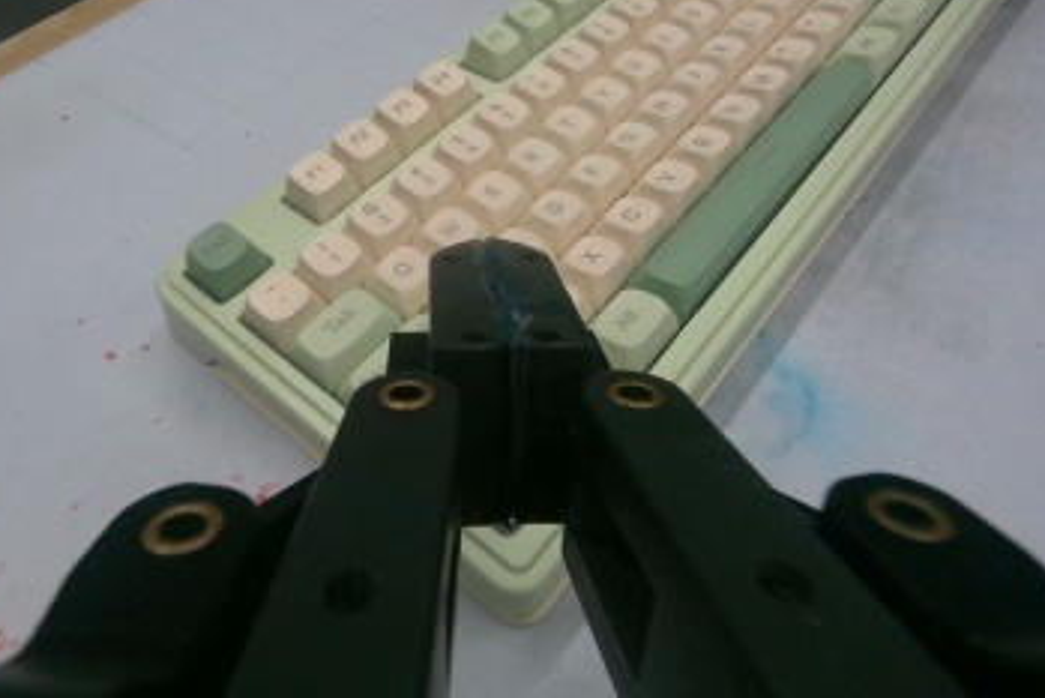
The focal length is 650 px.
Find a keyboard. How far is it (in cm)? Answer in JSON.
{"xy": [654, 130], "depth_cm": 19.8}
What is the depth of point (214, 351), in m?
0.186
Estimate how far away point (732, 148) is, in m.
0.192
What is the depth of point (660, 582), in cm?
6.1
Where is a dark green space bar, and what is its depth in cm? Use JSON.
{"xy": [681, 274], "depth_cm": 16.6}
